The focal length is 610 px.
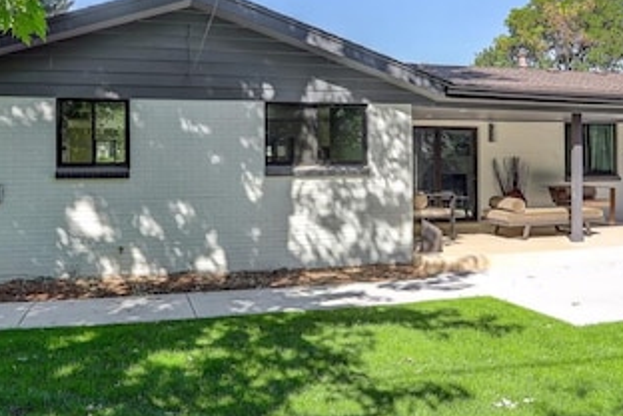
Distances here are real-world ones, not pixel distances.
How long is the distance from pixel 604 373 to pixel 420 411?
1.67m

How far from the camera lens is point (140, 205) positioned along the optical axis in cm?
867

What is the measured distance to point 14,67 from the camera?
8035mm

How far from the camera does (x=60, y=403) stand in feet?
14.2

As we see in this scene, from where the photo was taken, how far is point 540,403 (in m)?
4.20

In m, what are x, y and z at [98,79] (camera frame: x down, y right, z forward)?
(-1.80, -2.92, 8.35)

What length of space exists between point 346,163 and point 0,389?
19.8ft

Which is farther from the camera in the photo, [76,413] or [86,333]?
[86,333]

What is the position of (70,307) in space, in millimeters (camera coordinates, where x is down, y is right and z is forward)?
(1114, -2770, 7226)

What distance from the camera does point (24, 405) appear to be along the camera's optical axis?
4312mm

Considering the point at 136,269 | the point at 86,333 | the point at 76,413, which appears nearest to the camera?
the point at 76,413

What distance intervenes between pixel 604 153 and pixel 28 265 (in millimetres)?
12425

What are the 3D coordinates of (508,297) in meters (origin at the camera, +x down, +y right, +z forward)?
(1.06, 2.41, 7.44)

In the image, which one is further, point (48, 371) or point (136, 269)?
point (136, 269)

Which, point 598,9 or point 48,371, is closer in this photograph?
point 48,371

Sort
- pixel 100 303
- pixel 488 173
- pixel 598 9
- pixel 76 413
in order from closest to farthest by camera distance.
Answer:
pixel 76 413, pixel 100 303, pixel 488 173, pixel 598 9

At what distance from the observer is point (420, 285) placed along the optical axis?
27.3ft

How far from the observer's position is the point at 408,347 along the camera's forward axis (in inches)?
216

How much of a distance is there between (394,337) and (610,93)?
7.29m

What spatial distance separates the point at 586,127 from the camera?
13986mm

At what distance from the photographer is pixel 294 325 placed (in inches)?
248

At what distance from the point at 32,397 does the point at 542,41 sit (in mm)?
43046

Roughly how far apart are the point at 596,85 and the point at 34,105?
36.6 ft
